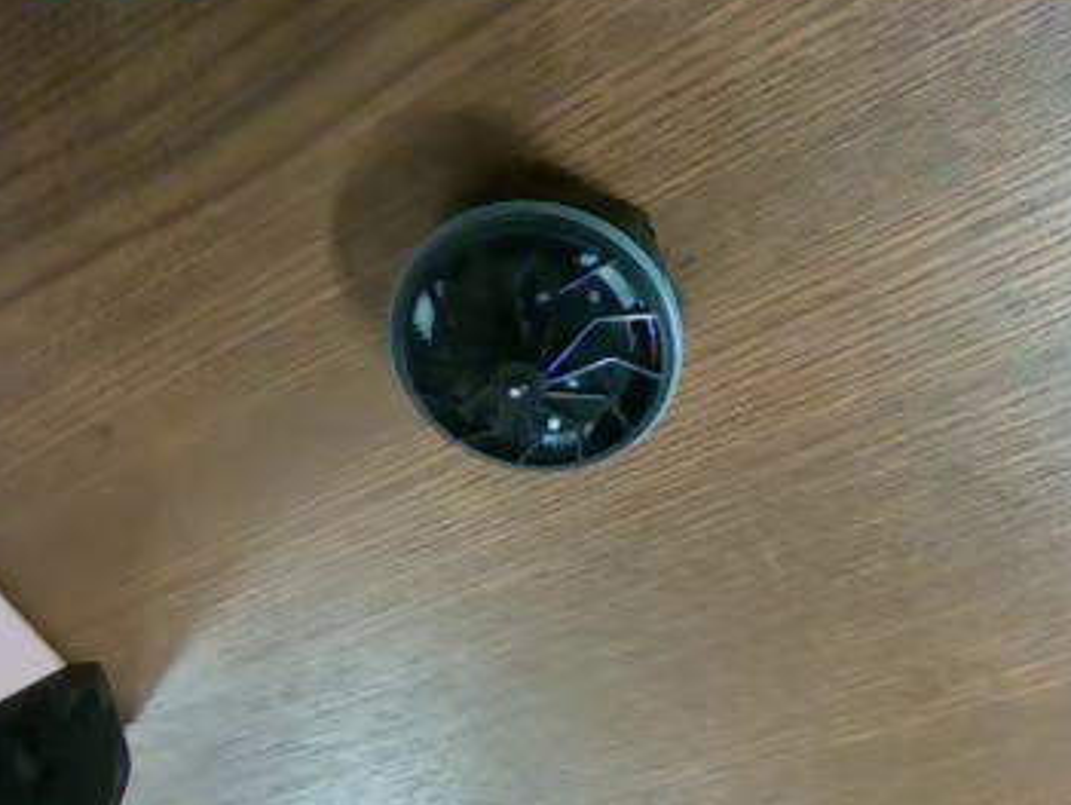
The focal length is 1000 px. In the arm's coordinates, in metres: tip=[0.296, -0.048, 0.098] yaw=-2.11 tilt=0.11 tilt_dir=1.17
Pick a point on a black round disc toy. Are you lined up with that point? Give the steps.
Black round disc toy: at (537, 313)
Spot straight below the gripper: (656, 345)
Offset right in the picture ≈ -0.021 m
Offset up in the picture ≈ 0.006 m
Picture right, in the arm's axes = (cos(yaw), sin(yaw)) = (cos(-2.11), sin(-2.11)) = (-0.513, -0.858)
Picture up, in the arm's axes = (-sin(yaw), cos(yaw)) = (0.858, -0.513)
Move = offset right × picture right + offset up × picture up = -0.021 × (-0.513, -0.858) + 0.006 × (0.858, -0.513) = (0.016, 0.015) m
New position = tip + move = (0.296, -0.048) + (0.016, 0.015) = (0.312, -0.033) m
Length of the move = √(0.016² + 0.015²) = 0.022 m
Lined up (within 0.02 m)? 0.022 ≥ 0.02, so no
